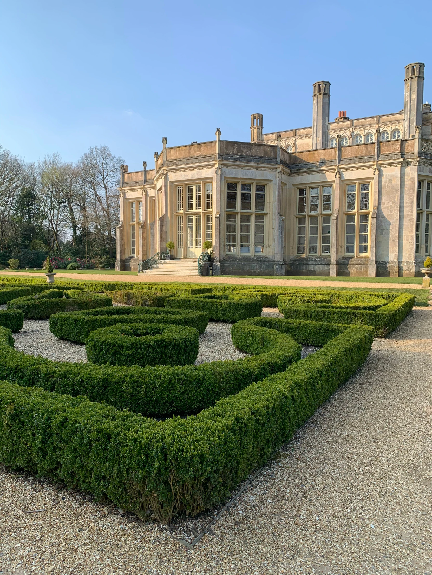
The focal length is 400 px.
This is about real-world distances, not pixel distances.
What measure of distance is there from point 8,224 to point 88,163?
420 inches

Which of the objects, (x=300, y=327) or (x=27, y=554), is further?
(x=300, y=327)

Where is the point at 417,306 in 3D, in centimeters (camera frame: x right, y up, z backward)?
(671, -63, -1338)

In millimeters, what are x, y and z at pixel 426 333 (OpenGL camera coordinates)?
(4721, -1037, -9039)

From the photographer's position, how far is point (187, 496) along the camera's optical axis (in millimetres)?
2691

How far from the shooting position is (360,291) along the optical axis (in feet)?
41.5

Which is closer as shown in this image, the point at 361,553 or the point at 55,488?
the point at 361,553

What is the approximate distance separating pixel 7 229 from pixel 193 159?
27206 mm

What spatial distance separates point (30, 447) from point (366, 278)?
61.9ft

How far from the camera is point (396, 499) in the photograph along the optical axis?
3.05 m

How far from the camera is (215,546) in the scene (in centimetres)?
251

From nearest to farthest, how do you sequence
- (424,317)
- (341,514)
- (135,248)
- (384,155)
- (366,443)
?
(341,514) → (366,443) → (424,317) → (384,155) → (135,248)

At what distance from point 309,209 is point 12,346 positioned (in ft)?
69.6

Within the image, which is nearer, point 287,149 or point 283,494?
point 283,494

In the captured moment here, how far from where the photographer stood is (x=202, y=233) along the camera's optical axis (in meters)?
24.2

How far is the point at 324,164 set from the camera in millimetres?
23938

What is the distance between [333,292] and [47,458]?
33.4ft

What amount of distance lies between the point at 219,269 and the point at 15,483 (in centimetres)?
1976

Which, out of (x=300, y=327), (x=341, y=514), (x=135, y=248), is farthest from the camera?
(x=135, y=248)

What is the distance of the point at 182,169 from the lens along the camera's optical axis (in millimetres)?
23750

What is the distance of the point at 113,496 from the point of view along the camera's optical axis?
9.13ft

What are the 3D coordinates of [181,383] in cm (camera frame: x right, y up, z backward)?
(-37, -103, -431)

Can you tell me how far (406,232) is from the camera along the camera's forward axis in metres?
22.4
